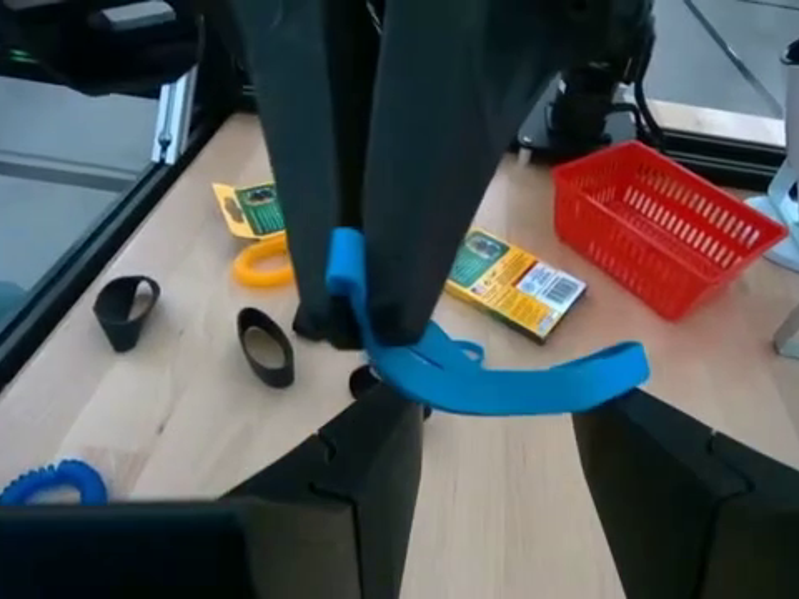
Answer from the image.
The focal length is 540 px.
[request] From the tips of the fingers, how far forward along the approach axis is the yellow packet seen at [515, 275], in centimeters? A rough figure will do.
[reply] 28
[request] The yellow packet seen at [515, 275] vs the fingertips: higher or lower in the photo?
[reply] higher
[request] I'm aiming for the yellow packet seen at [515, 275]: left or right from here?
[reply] right
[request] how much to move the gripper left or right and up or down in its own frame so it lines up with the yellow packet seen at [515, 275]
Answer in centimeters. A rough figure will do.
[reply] 3 to the right; 7 down
